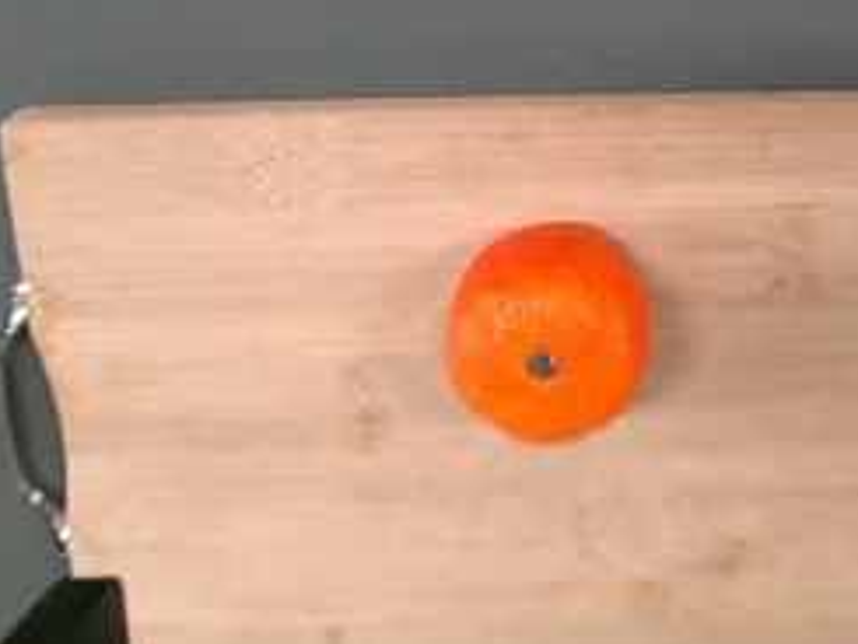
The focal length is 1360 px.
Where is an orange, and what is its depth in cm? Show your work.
Position in the image: (548, 330)
Opposite edges: (549, 225), (549, 442)
Apparent size = 442 - 225 = 217 px
Real size: about 7.1 cm
Depth = focal length * real size / apparent size = 1360 * 7.1 / 217 = 44.5 cm
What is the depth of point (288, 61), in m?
0.469
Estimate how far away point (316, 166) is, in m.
0.470
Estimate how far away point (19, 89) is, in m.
0.473
